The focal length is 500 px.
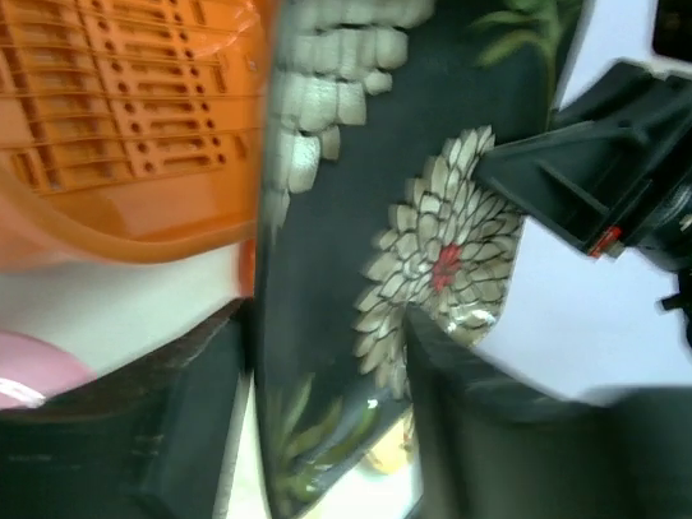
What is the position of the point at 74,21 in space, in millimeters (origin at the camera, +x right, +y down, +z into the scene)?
(-195, -172, 354)

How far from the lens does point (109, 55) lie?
0.37 meters

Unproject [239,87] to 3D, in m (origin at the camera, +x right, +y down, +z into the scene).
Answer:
(-0.104, -0.168, 0.485)

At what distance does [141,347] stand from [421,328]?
29.7 centimetres

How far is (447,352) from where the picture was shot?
0.12 m

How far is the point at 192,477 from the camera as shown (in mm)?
114

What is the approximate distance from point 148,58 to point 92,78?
6.1 centimetres

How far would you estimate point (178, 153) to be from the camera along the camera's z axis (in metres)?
0.41

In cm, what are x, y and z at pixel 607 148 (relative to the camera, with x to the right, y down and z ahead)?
(13.3, -5.7, 25.5)

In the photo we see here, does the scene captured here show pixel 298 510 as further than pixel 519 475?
Yes

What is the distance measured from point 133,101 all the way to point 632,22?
0.66 m

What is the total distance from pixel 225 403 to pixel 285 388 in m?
0.03

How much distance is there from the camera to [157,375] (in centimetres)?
9.6

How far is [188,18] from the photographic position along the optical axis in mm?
445

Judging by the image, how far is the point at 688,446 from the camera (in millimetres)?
39

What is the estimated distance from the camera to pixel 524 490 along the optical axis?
0.07 meters

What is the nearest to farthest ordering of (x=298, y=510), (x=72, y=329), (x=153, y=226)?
(x=298, y=510)
(x=72, y=329)
(x=153, y=226)

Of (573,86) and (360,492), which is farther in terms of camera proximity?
(573,86)

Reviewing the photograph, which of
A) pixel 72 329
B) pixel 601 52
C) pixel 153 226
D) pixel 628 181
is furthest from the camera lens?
pixel 601 52

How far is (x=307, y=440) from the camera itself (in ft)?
0.61

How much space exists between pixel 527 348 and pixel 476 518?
80.8 cm

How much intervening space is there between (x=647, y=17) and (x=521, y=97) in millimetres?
605
